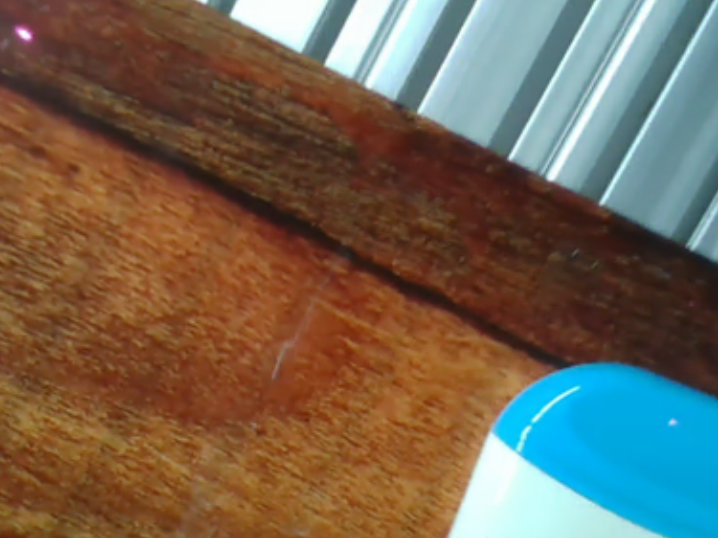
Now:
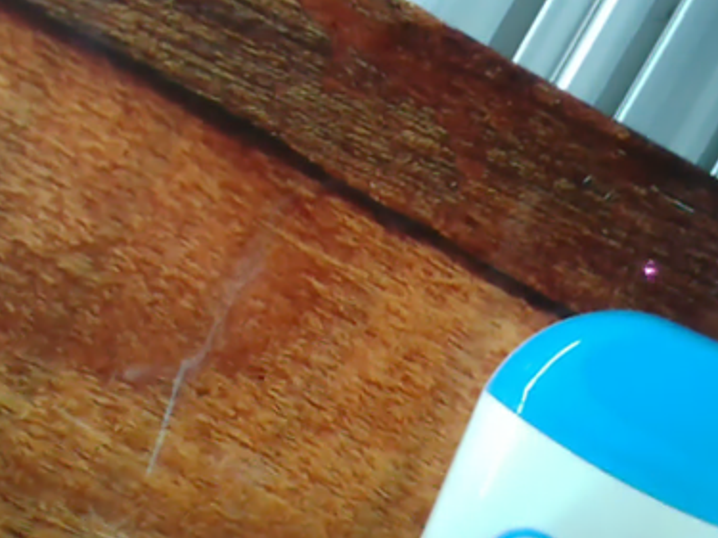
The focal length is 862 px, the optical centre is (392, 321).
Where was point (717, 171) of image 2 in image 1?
[689, 244]
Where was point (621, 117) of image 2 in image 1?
[603, 201]
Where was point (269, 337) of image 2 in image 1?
[313, 387]
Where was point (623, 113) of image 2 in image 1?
[604, 198]
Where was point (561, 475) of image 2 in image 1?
[553, 504]
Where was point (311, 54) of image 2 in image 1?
[341, 160]
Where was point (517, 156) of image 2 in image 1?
[515, 235]
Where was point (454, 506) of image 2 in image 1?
[465, 528]
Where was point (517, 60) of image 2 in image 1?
[512, 158]
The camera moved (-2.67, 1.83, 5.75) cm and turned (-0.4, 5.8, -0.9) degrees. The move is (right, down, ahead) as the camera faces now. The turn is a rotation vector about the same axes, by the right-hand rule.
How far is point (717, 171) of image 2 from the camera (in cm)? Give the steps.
In image 1: (689, 244)
Lens distortion: small
Corrected for the turn = (689, 244) rotated by (0.4, -5.8, 0.9) degrees = (596, 244)
Shift in x = 596 - 717 = -121 px
Pixels from centre = 596 - 392 = 204 px
Depth = (focal length × move right - pixels from centre × move ahead) / shift = (862 × (-2.67) - 204 × 5.75) / (-121) = (-2301.54 - 1173) / (-121) = -3474.54 / (-121) = 28.7 cm
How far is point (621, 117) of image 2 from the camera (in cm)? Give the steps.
In image 1: (603, 201)
Lens distortion: small
Corrected for the turn = (603, 201) rotated by (0.4, -5.8, 0.9) degrees = (514, 200)
Shift in x = 514 - 621 = -107 px
Pixels from centre = 514 - 392 = 122 px
Depth = (focal length × move right - pixels from centre × move ahead) / shift = (862 × (-2.67) - 122 × 5.75) / (-107) = (-2301.54 - 701.5) / (-107) = -3003.04 / (-107) = 28.1 cm
